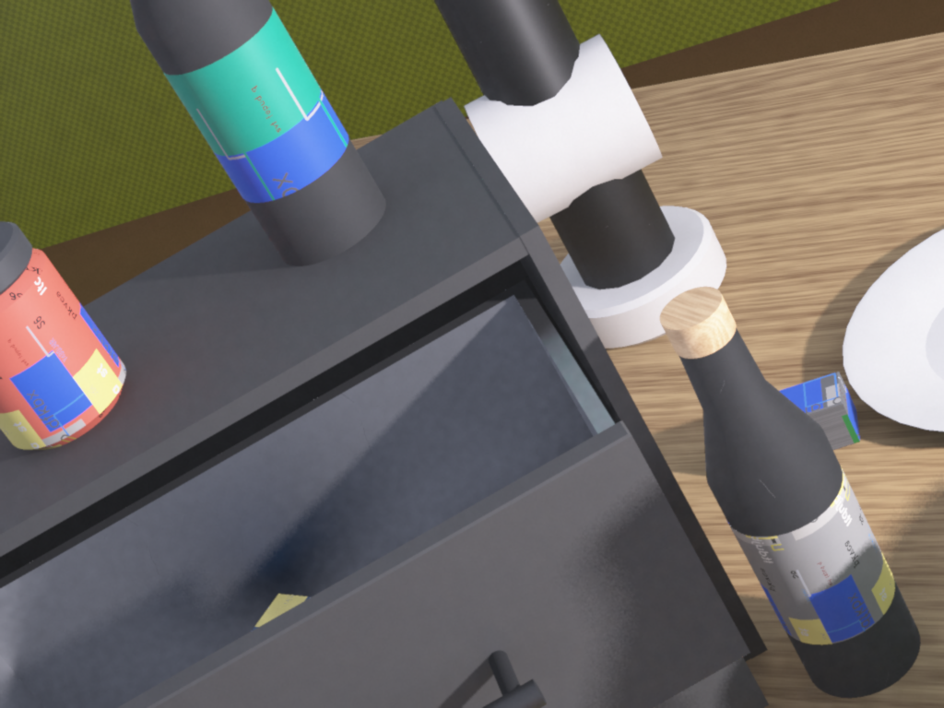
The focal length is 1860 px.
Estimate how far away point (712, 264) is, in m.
1.257
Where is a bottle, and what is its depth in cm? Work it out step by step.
Pixel: (792, 510)
Edge pixels: (726, 519), (838, 463)
Size in the image = sqrt((838 - 726)^2 + (519 - 463)^2) = 125 px
Physical size ≈ 5.9 cm
Distance = focal length * physical size / size in the image = 1860 * 5.9 / 125 = 87.8 cm
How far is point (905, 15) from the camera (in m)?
3.349
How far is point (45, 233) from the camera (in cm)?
436.1
